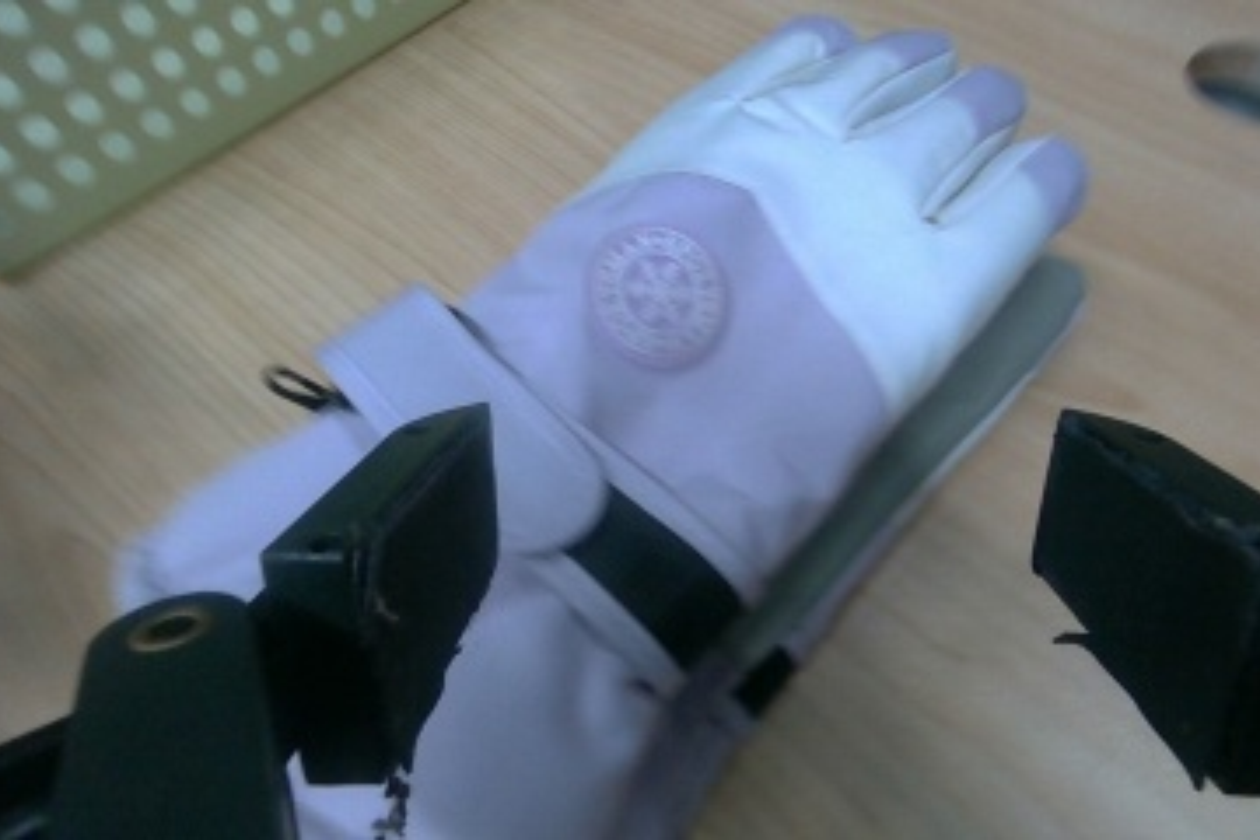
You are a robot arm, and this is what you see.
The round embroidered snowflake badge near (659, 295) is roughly 28 mm across.
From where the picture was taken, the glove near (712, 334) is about 158 mm away.
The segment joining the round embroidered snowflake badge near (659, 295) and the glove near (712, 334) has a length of 13 mm.
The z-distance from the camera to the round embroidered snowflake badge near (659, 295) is 155 mm.
